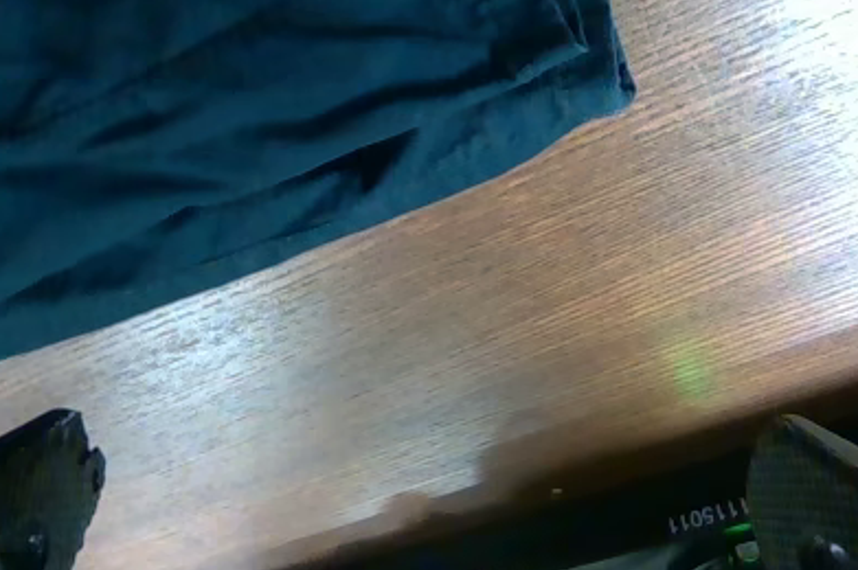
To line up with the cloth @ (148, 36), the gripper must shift left.
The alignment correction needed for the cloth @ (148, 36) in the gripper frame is 6.5 centimetres left and 3.5 centimetres up.
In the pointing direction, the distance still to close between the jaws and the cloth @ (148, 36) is 9.4 centimetres.
